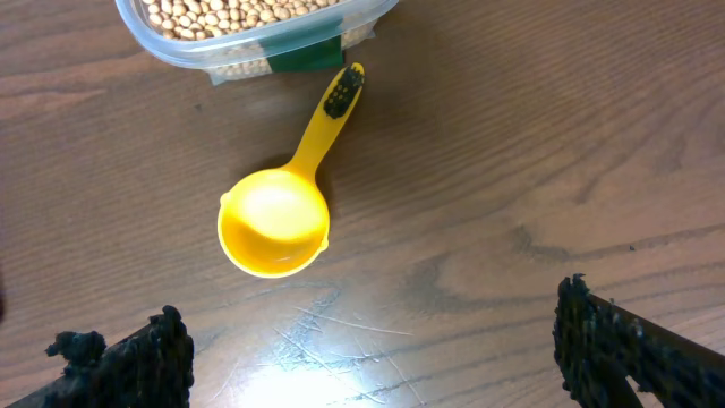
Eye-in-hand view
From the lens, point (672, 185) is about 259 mm away.
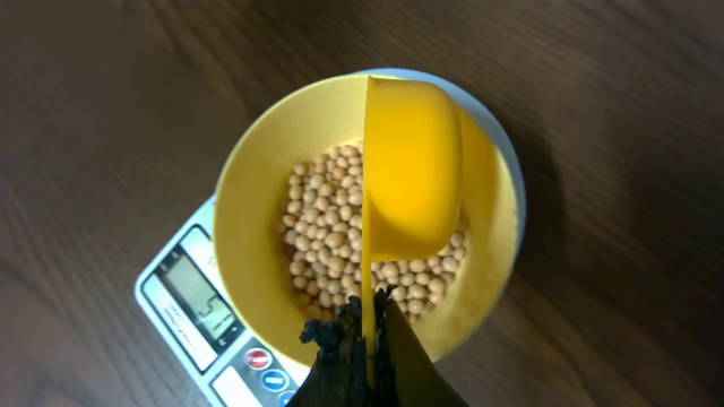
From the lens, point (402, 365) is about 63 mm away.
